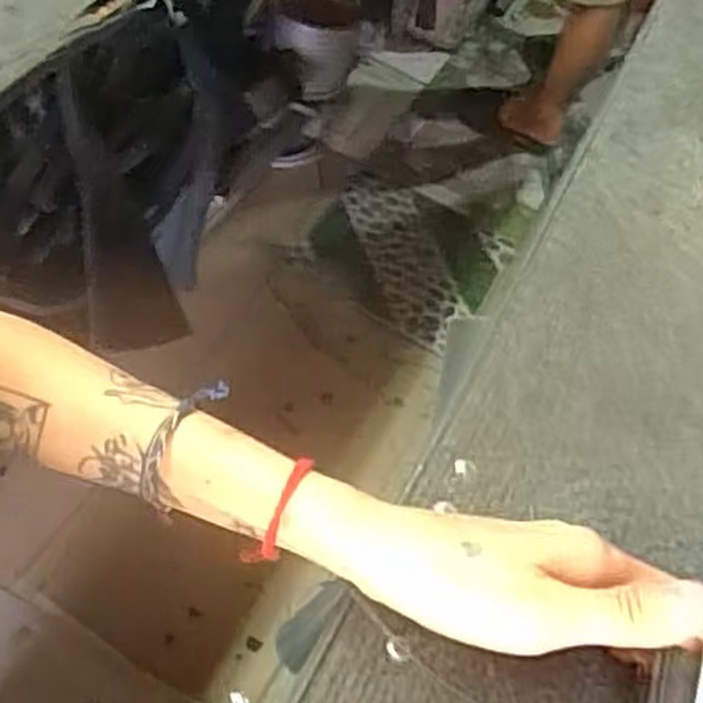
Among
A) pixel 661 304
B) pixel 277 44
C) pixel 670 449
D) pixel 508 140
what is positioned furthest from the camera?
pixel 508 140

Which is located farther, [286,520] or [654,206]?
[654,206]

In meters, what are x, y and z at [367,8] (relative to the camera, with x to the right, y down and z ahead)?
(0.039, -0.850, 2.068)

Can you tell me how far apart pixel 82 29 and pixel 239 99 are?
0.955 metres

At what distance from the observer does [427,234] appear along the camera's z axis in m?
1.985

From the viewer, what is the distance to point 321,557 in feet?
1.086

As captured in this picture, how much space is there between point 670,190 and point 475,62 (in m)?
2.015

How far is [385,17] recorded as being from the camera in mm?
2136

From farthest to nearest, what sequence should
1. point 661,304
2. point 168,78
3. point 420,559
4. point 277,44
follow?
point 277,44
point 168,78
point 661,304
point 420,559

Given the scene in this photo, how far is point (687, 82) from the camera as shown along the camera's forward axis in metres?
0.656

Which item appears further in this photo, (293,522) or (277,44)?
(277,44)

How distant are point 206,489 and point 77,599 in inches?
44.32

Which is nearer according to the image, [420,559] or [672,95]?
[420,559]

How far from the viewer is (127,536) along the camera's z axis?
1.421m

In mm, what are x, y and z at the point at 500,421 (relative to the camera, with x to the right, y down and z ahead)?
(68, 31, 437)

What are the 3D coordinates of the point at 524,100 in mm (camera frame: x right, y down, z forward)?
(430, -642, 2215)

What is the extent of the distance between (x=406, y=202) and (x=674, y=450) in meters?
1.623

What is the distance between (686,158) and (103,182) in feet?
2.359

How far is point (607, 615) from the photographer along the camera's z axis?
1.032 ft

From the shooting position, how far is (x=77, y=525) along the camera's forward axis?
1409 mm

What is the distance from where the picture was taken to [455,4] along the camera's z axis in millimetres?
2303

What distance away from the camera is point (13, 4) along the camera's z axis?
0.698m

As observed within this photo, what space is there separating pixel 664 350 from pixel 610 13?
1.662m
